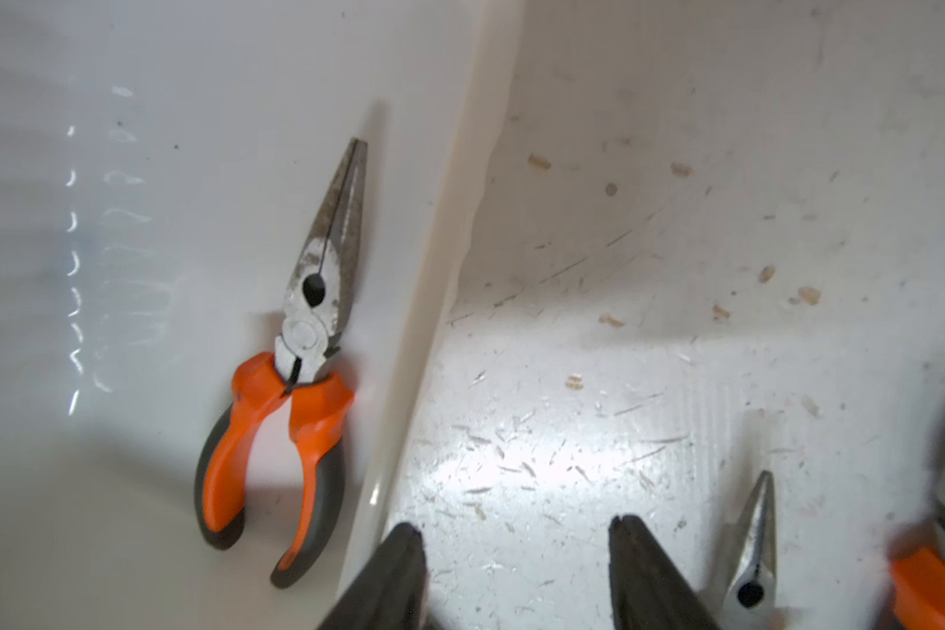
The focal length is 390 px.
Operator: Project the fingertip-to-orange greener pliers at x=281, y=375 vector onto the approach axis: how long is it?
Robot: Something like 53 millimetres.
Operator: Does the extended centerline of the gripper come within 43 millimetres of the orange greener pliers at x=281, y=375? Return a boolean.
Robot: False
